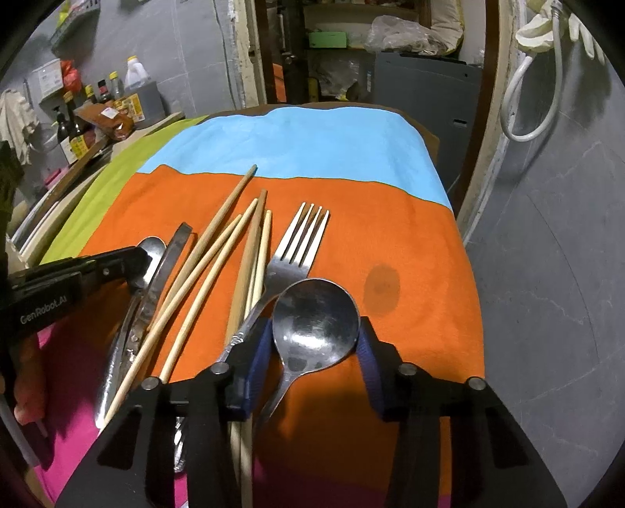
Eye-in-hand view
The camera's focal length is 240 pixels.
which one is more distant pixel (220, 252) or the big spoon located at (316, 317)
Tell me briefly. Pixel (220, 252) is deeper.
Depth reading at pixel (240, 396)? Give it in metres. Tell me briefly. Looks like 0.069 meters.
Which is further off, pixel (302, 67) or pixel (163, 377)? Tell me briefly. Pixel (302, 67) is the more distant one.
How far off is pixel (448, 270) from whoever took this picture? Give it in metres. Tell me briefly. That's 0.129 meters.
